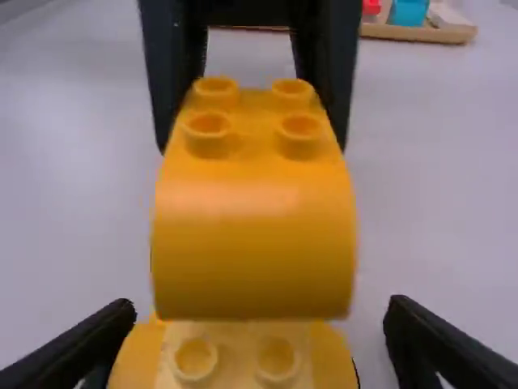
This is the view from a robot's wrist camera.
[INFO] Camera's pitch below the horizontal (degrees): 43
